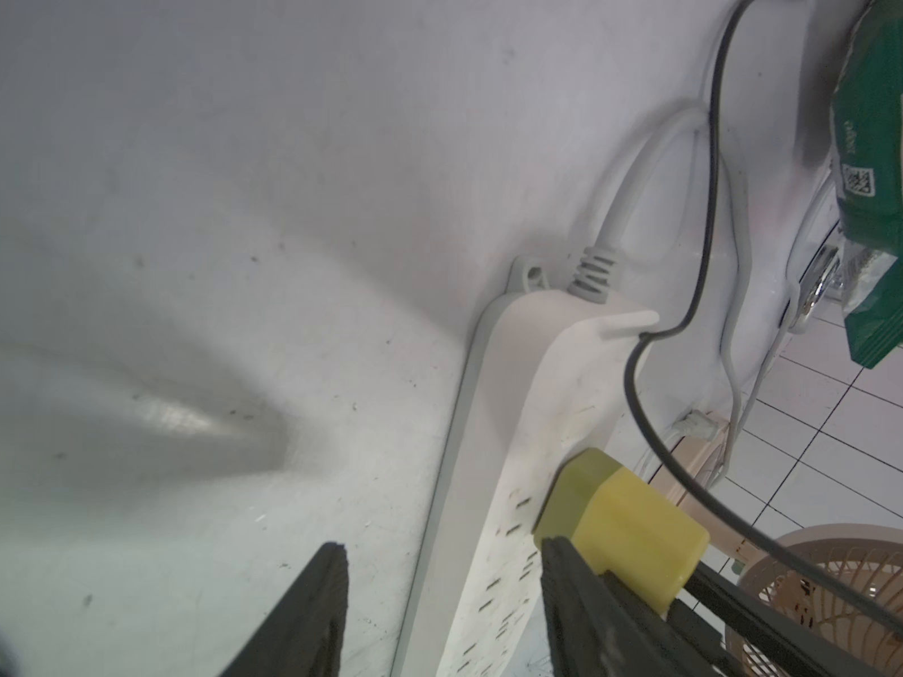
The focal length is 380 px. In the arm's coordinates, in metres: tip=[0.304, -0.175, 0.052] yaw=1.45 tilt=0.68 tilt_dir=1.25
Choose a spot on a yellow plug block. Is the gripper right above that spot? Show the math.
Yellow plug block: at (627, 528)
Going straight down, the gripper lands at: (356, 462)
Offset right in the image ≈ 0.073 m
Offset up in the image ≈ -0.034 m
Image right, in the arm's axes = (cos(yaw), sin(yaw)) = (cos(1.45), sin(1.45)) = (0.121, 0.993)
Image up, in the arm's axes = (-sin(yaw), cos(yaw)) = (-0.993, 0.121)
Move = offset right × image right + offset up × image up = 0.073 × (0.121, 0.993) + (-0.034) × (-0.993, 0.121) = (0.043, 0.068) m
New position = tip + move = (0.304, -0.175) + (0.043, 0.068) = (0.347, -0.107) m
Length of the move = √(0.043² + 0.068²) = 0.080 m
Lined up (within 0.02 m)? 0.080 ≥ 0.02, so no
